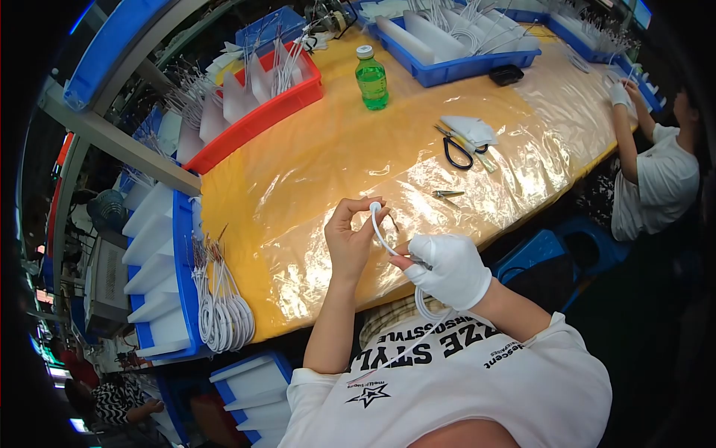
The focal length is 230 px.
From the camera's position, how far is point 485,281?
23.4 cm

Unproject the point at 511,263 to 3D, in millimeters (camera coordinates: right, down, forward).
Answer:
(436, 104, 596)

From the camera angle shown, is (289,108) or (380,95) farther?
(289,108)

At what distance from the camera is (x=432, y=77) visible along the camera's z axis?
432mm

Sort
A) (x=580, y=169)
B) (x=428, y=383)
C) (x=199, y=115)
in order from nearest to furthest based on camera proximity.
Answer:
(x=428, y=383) < (x=580, y=169) < (x=199, y=115)

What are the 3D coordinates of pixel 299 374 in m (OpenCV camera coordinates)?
(-0.103, 0.220, 0.285)

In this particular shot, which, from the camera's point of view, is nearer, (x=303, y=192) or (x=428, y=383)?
(x=428, y=383)

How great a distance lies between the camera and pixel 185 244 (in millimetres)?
407

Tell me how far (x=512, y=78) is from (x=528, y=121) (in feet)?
0.51

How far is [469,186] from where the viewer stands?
1.281 ft

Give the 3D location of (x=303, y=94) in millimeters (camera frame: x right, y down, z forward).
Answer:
(-152, -313, 460)

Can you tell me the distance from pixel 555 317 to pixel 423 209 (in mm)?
293

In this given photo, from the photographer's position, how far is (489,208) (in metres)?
0.37

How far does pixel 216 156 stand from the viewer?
0.49 m

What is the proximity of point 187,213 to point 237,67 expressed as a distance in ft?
1.85

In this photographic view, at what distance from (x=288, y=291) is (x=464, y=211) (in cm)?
35.2

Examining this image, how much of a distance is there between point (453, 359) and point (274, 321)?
0.32 meters

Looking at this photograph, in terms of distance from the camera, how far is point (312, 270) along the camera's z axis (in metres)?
0.41

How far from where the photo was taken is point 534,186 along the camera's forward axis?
14.43 inches

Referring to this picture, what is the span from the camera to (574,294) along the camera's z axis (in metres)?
0.51

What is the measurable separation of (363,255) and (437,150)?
10.24 inches

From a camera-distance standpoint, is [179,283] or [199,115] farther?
[199,115]

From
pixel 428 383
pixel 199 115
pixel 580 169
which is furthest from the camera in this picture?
pixel 199 115
